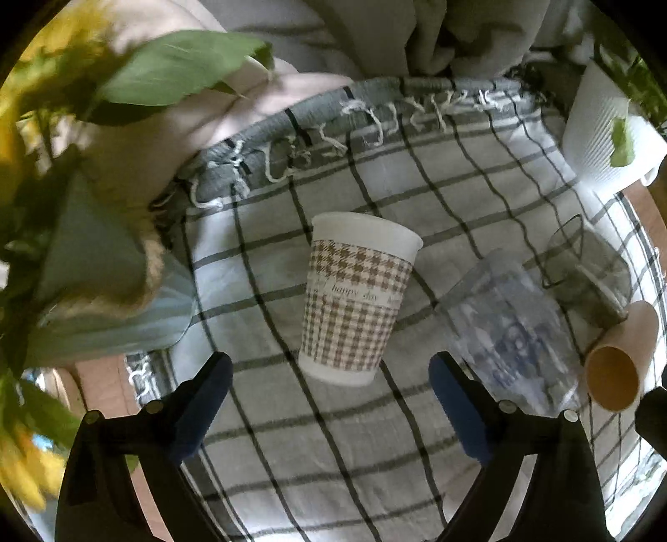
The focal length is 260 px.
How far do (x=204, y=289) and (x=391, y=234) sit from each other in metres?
0.178

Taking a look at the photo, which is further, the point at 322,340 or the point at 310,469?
the point at 310,469

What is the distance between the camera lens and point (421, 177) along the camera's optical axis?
0.217 meters

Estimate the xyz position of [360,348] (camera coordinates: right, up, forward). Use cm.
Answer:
(1.7, -3.6, 13.8)

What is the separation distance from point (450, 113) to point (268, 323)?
294mm

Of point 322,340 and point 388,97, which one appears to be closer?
point 322,340

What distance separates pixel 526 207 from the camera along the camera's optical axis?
19.2 cm

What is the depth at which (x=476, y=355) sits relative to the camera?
0.131m

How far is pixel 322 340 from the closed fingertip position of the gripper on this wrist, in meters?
0.011

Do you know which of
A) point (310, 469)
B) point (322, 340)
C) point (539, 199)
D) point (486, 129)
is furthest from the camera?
point (486, 129)

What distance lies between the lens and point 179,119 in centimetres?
15.7

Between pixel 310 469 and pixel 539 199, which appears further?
pixel 539 199

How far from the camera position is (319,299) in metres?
0.142

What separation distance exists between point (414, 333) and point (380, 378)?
4.2 centimetres

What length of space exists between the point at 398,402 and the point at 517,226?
7.47 inches

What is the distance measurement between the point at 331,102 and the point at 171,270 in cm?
21.2

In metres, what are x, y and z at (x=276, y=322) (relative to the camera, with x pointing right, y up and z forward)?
(-0.044, -0.032, 0.202)

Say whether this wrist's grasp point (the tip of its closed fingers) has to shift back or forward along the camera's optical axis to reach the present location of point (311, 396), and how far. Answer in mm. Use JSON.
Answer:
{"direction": "forward", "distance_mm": 52}

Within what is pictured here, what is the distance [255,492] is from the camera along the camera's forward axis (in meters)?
0.162

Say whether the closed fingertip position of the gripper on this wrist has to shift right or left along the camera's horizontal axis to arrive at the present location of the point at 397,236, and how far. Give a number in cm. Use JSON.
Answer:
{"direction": "right", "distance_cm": 3.6}

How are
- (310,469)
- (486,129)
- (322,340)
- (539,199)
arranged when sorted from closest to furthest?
(322,340)
(310,469)
(539,199)
(486,129)

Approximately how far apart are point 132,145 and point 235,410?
0.777 feet

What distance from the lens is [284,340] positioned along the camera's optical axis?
19.7 cm

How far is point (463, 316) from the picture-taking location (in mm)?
130

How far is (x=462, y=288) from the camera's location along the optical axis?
0.131m

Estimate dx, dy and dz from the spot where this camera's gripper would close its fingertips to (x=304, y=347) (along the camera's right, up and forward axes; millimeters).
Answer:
(-16, -4, 21)

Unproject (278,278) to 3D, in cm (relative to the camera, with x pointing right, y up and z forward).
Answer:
(-4.4, 0.4, 21.2)
